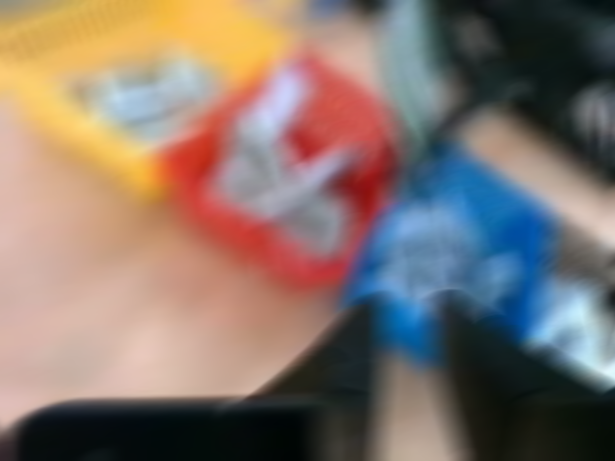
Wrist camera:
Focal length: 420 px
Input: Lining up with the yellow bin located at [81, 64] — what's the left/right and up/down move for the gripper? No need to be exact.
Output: left: 19 centimetres; up: 7 centimetres
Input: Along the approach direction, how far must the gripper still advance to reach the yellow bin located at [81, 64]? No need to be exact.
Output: 19 centimetres
